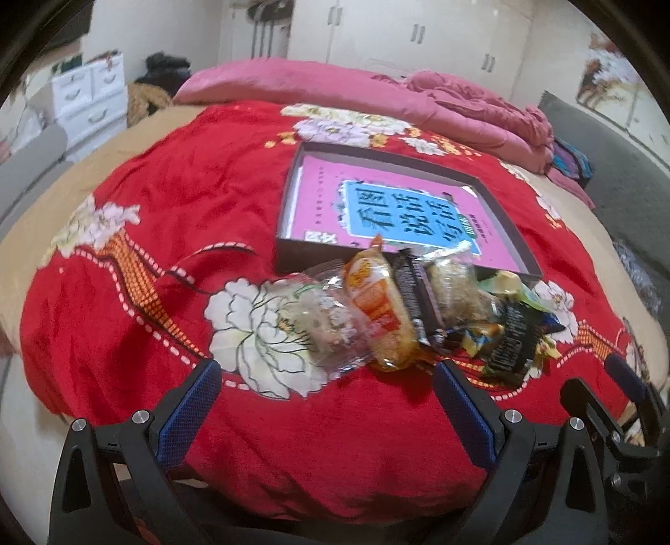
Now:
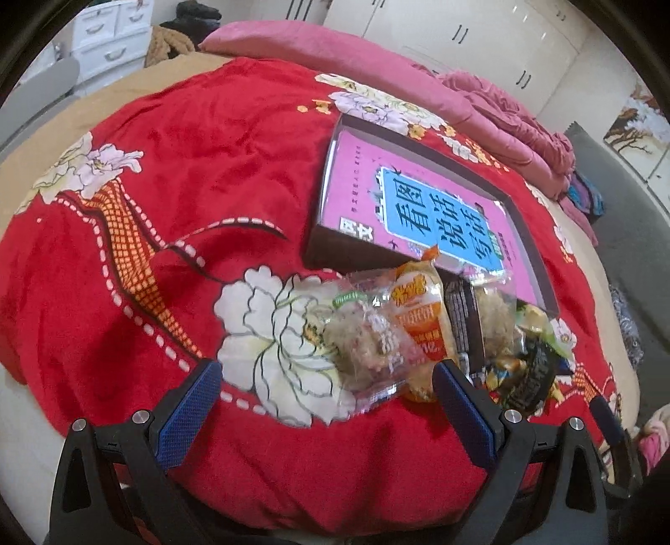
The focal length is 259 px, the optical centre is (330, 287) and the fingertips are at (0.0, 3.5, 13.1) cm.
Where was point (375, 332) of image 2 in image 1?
[324, 310]
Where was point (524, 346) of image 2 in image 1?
[497, 308]
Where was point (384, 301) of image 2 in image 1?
[334, 286]
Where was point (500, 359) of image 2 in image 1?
[473, 325]
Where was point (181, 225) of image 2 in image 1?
[175, 257]
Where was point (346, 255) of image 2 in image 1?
[312, 260]
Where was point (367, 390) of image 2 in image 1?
[337, 365]
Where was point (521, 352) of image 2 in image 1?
[494, 315]
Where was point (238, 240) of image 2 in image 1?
[219, 261]
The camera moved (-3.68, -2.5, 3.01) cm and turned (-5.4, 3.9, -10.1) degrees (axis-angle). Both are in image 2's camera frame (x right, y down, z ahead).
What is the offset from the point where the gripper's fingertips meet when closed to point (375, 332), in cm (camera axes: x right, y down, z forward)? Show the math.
In image 1: (324, 310)
Lens distortion: small
Corrected for the turn = (324, 310) rotated by (5.4, -3.9, 10.1) degrees = (305, 283)
Disparity in x = 305 − 375 = -70 px
Pixels from centre = 305 − 330 = -25 px
Depth = (focal length × move right − pixels from centre × move ahead) / disparity = (259 × (-3.68) − (-25) × 3.01) / (-70) = (-953.12 − (-75.25)) / (-70) = -877.87 / (-70) = 12.5 cm
Right of the camera = (x − centre x) × depth / focal length = (375 − 330) × 12.5 / 259 = 2.2 cm
Down from the camera = (y − centre y) × depth / focal length = (332 − 287) × 12.5 / 259 = 2.2 cm
From the fingertips = (right, down, depth) − fingertips = (2.2, 2.2, 12.5) − (0.0, 3.5, 13.1) = (2.2, -1.3, -0.6) cm
Would closing now pinch that exact spot? maybe
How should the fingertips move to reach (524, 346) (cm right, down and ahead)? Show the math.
In image 1: (497, 308)
Lens distortion: too large to triangulate
Depth by eye ≈ 16.5 cm
Right of the camera ≈ 16.0 cm
Down from the camera ≈ 4.8 cm
From the fingertips = (right, down, depth) − fingertips = (16.0, 4.8, 16.5) − (0.0, 3.5, 13.1) = (16.0, 1.3, 3.4) cm
Would closing now pinch that exact spot? no
